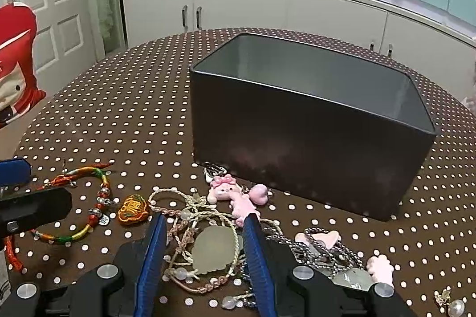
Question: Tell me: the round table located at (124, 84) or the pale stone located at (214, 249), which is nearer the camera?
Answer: pale stone

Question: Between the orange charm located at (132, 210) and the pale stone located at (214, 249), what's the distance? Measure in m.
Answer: 0.05

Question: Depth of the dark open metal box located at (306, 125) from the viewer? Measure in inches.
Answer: 5

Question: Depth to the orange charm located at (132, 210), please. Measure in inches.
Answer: 6

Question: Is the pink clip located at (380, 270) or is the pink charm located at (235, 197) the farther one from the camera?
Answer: pink charm

